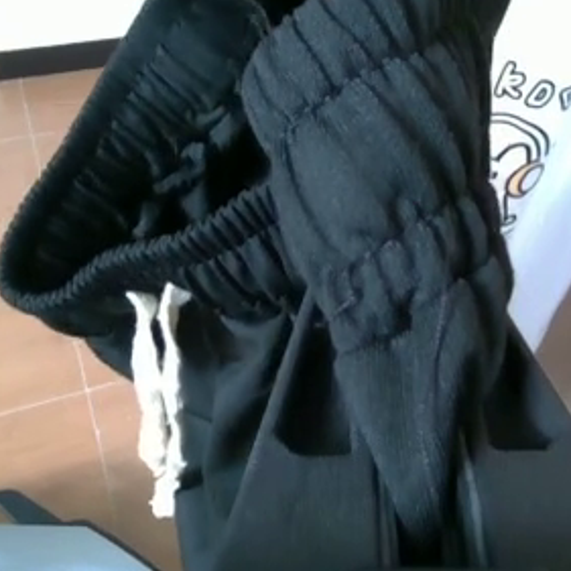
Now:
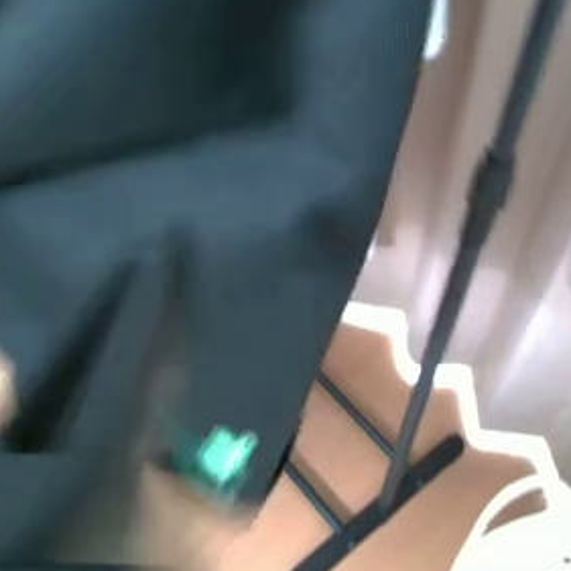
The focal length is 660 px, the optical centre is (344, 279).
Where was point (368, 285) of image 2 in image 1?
hidden
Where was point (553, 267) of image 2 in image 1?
out of view
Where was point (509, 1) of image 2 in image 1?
out of view
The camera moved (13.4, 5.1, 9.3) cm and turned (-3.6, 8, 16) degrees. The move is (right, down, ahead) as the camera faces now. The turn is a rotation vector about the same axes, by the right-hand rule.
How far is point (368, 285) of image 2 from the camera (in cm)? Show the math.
Match in image 1: hidden, so can't triangulate
Depth by eye ≈ 135.6 cm
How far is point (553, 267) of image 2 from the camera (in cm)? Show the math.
Match in image 1: out of view, so can't triangulate
Depth by eye ≈ 94.8 cm
